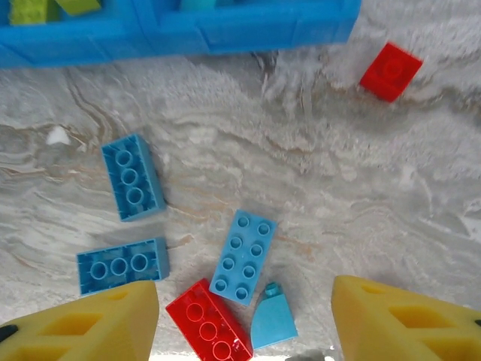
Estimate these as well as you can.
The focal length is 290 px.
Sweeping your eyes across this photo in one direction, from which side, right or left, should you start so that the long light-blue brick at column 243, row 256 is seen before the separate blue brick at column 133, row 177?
right
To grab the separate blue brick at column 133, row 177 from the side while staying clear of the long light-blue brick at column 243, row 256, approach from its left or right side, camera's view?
left
